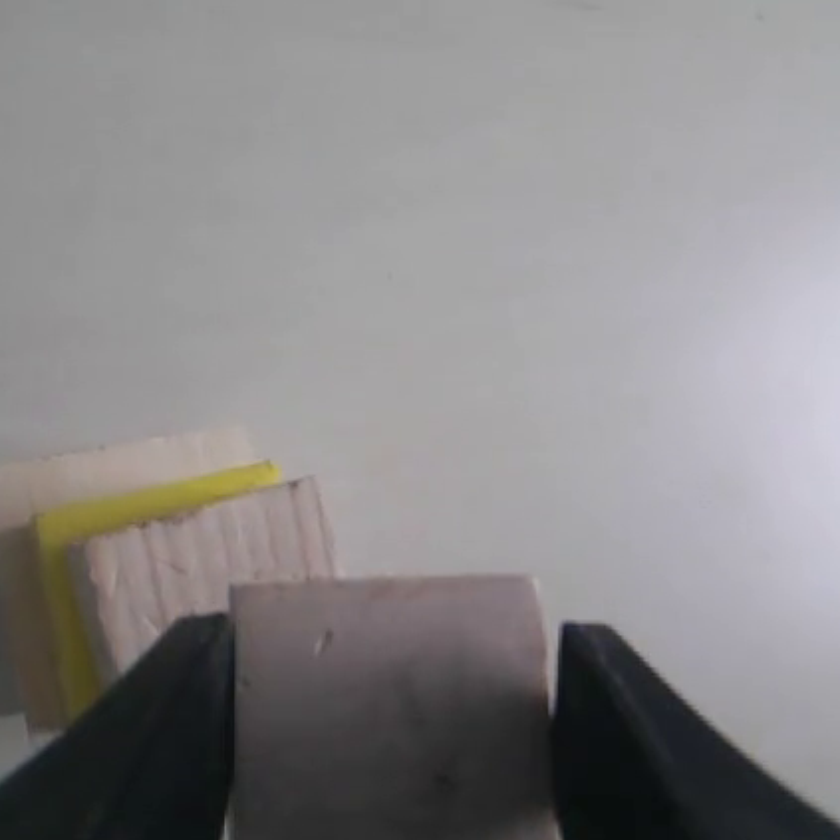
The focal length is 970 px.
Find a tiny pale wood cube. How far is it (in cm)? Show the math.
Pixel: (151, 574)
Endpoints: (83, 616), (329, 534)
Apparent span = sqrt((329 - 83)^2 + (616 - 534)^2) = 259 px
Real span: about 5.2 cm
Depth = focal length * real span / apparent span = 970 * 5.2 / 259 = 19.5 cm
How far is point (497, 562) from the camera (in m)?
0.434
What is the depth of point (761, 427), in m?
0.503
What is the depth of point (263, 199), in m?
0.417
